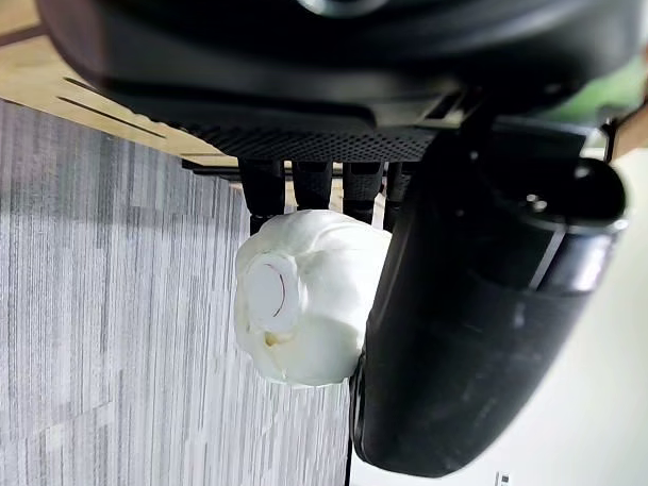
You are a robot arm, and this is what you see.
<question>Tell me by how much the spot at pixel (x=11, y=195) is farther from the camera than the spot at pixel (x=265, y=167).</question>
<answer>Looks like 48.9 centimetres.</answer>
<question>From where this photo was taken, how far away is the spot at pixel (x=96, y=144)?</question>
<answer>75.5 centimetres from the camera.</answer>
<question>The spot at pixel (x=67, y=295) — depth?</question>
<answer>Close to 71.4 centimetres.</answer>
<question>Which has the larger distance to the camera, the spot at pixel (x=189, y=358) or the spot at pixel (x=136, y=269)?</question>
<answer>The spot at pixel (x=189, y=358) is farther.</answer>
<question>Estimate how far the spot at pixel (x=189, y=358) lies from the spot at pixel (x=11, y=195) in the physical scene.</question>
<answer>Approximately 64.1 centimetres.</answer>
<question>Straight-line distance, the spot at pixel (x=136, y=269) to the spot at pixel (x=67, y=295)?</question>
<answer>It's about 16.3 centimetres.</answer>
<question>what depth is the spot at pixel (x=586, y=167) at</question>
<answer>About 4.8 centimetres from the camera.</answer>
